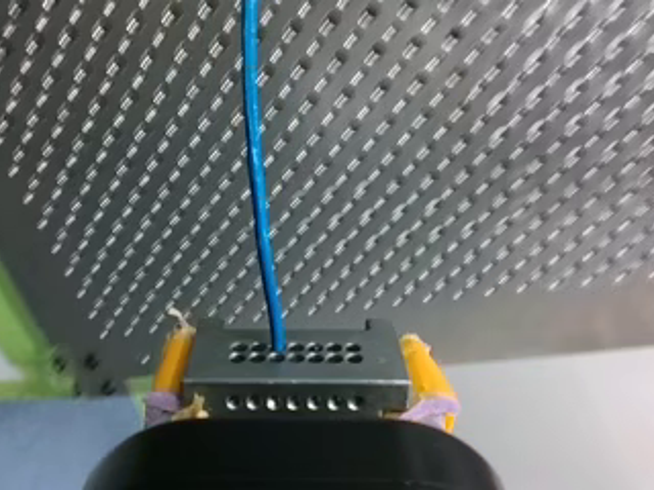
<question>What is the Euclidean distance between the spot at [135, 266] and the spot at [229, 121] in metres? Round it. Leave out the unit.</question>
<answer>0.13</answer>
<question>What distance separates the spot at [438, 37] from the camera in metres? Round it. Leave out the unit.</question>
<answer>0.31</answer>
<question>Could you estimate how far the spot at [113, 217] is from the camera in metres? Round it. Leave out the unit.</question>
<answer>0.39</answer>
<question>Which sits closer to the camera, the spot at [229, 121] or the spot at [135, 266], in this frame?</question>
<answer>spot at [229, 121]</answer>
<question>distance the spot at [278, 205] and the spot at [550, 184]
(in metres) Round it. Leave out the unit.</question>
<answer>0.16</answer>
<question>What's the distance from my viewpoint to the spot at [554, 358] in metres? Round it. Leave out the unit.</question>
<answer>0.44</answer>
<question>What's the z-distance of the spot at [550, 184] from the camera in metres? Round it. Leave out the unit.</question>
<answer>0.37</answer>
